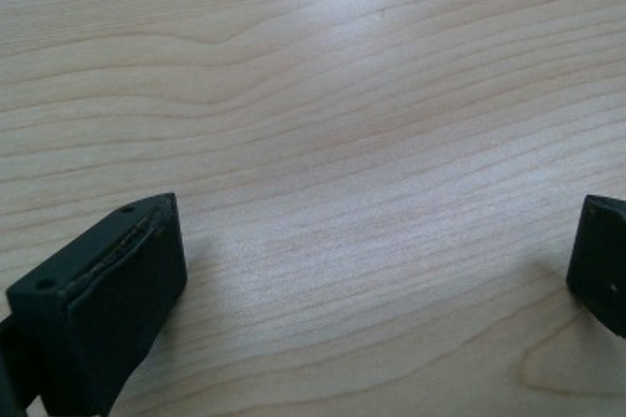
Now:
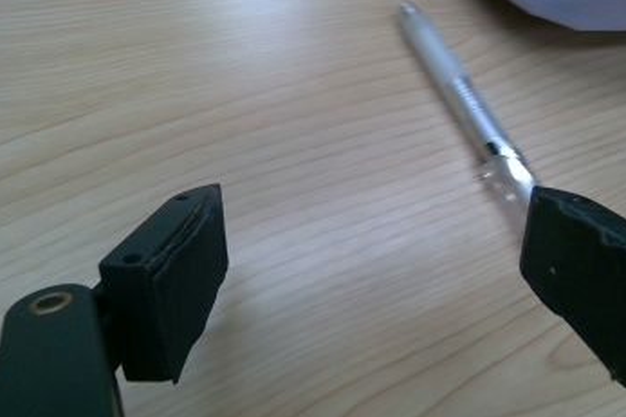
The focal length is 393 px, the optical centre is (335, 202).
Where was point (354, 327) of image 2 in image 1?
out of view
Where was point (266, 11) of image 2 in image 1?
out of view
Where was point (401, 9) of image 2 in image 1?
out of view
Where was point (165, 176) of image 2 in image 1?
[461, 40]
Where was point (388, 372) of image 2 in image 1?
out of view
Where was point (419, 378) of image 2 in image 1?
out of view
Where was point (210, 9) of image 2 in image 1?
out of view
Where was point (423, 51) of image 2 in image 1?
out of view
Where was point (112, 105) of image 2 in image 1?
out of view
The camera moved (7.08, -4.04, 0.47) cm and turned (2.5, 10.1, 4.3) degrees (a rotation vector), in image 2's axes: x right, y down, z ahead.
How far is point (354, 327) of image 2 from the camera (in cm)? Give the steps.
Same point in image 1: out of view, so can't triangulate
Depth ≈ 11.5 cm
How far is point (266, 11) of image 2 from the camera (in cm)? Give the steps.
Same point in image 1: out of view, so can't triangulate
Depth ≈ 17.3 cm
